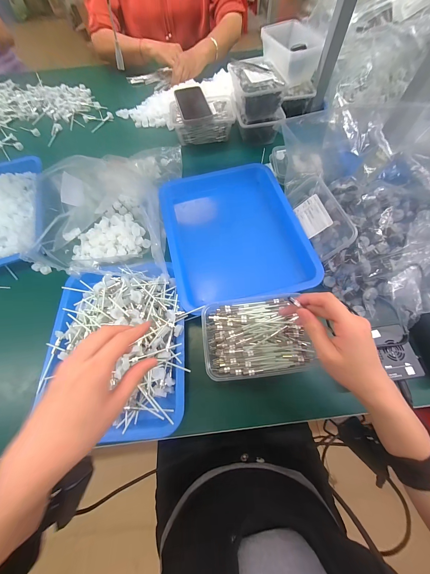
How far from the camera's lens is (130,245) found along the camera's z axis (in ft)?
1.492

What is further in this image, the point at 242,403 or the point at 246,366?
the point at 242,403

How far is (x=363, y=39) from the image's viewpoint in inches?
20.17

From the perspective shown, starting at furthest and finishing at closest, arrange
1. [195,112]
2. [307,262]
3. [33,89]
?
[33,89] → [195,112] → [307,262]

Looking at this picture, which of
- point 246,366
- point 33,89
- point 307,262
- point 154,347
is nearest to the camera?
point 246,366

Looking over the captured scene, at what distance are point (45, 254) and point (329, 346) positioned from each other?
1.523ft

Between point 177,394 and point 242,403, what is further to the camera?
point 242,403

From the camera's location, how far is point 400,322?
0.324m

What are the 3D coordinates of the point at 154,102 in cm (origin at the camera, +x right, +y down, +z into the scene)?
(-18.7, -56.6, 66.5)

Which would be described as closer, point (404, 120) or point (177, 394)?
point (177, 394)

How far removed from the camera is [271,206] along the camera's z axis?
0.477 metres

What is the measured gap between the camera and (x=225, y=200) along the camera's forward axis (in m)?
0.515

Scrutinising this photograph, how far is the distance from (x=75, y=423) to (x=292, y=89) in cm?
85.3

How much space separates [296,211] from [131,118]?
1.963ft

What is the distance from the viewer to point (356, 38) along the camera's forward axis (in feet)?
1.736

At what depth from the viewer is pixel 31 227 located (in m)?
0.478

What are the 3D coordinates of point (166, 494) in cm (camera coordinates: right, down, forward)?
(-9.9, 42.6, 44.6)

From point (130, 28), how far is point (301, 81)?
66.1 cm

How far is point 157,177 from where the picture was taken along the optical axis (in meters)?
0.557

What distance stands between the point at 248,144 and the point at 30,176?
576 millimetres

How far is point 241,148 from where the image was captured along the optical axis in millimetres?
603

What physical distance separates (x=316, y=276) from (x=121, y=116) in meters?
0.749

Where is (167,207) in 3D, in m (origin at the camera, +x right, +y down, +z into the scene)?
(-0.104, -0.173, 0.473)
